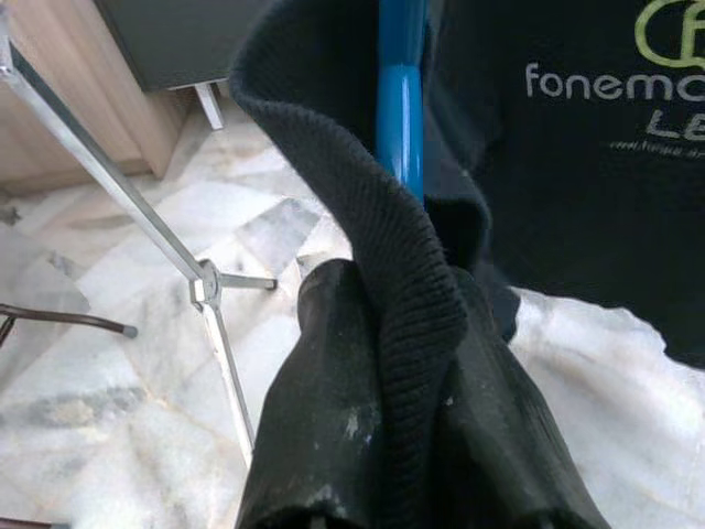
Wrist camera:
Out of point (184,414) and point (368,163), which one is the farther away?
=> Point (184,414), by depth.
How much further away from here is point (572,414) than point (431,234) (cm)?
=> Looks like 71.4 centimeters.
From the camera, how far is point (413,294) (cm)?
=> The camera is 6.1 centimeters from point (413,294).
